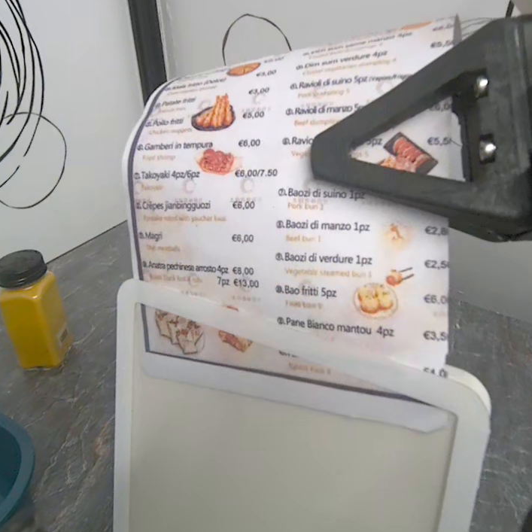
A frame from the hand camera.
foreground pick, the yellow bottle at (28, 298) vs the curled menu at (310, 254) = The curled menu
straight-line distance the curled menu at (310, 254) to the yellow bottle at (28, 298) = 36.2 cm
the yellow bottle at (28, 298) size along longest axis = 11.1 cm
